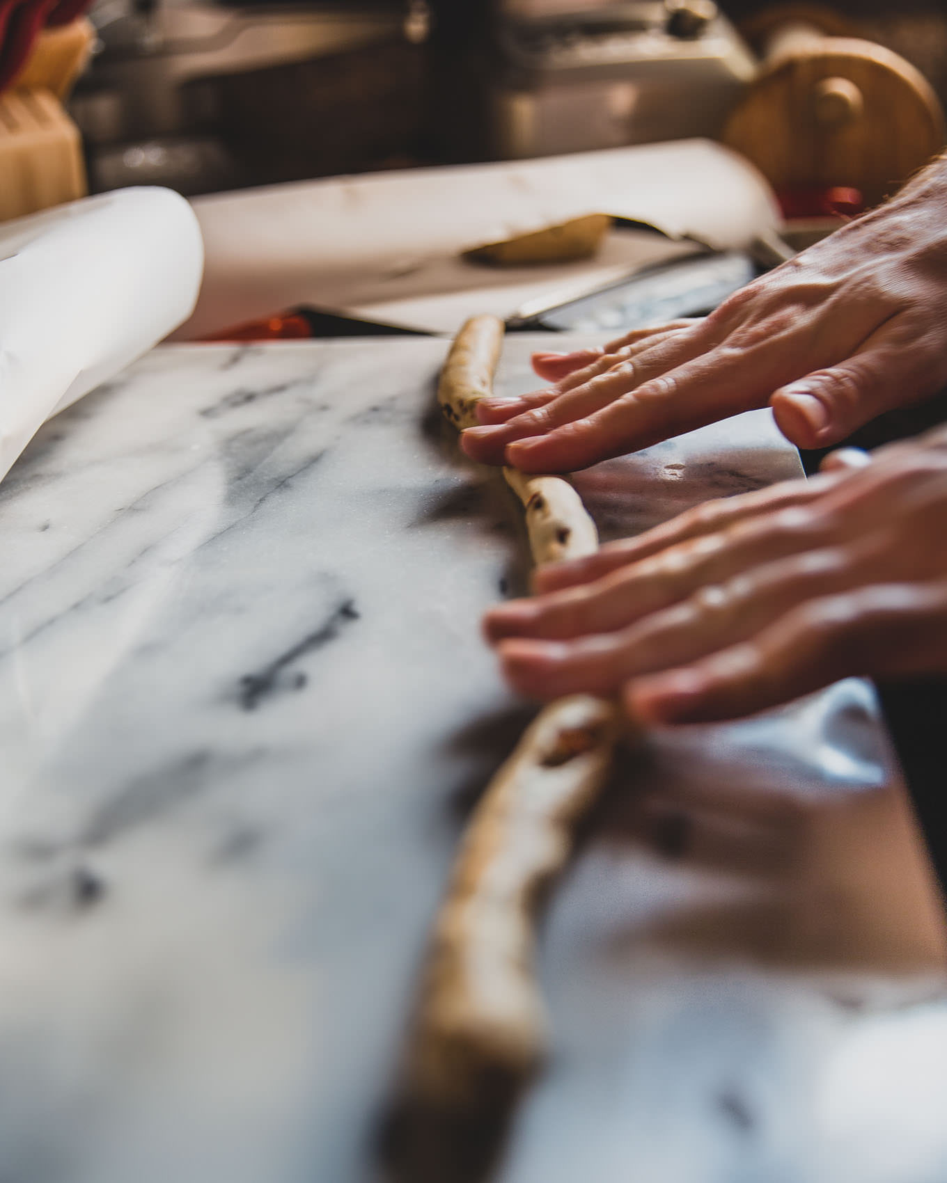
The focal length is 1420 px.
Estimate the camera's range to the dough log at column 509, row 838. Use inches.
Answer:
20.2 inches
